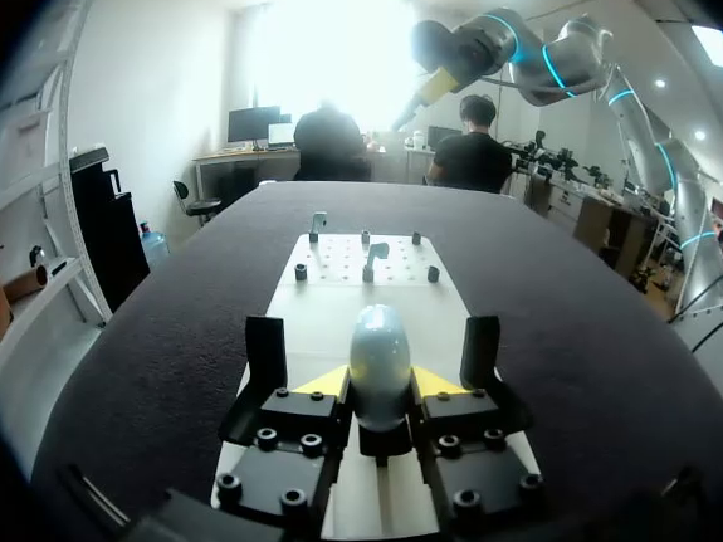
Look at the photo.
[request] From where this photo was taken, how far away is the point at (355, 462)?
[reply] Approximately 0.3 feet.
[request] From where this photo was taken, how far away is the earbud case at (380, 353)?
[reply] Approximately 0.3 feet.
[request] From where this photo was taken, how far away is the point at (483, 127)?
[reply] Approximately 4.0 feet.
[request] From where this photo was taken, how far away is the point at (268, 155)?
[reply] Approximately 5.8 feet.
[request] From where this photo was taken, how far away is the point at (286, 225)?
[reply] Approximately 1.2 feet.
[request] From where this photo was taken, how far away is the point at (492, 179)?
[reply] Approximately 4.3 feet.
